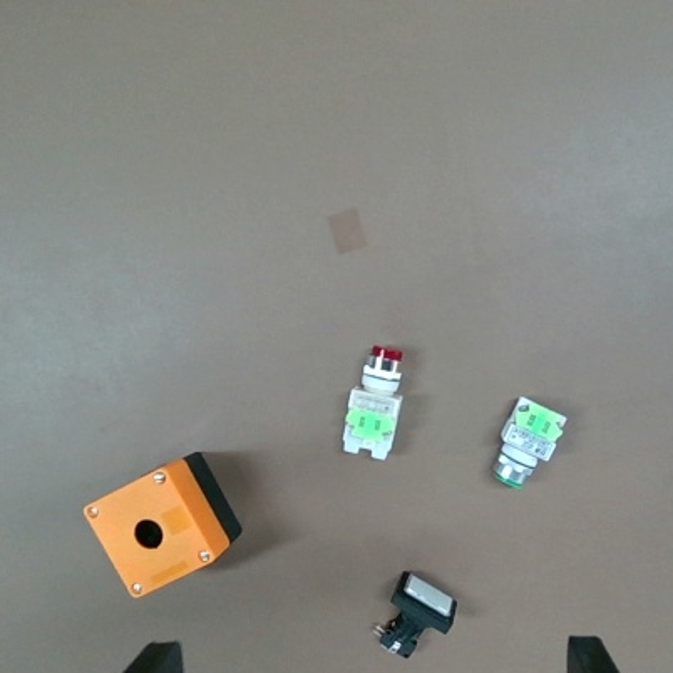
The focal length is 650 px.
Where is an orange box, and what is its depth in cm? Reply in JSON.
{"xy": [164, 526], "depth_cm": 46.2}
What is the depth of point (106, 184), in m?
0.492
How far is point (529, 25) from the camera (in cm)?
46.1
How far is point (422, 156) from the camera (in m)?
0.477
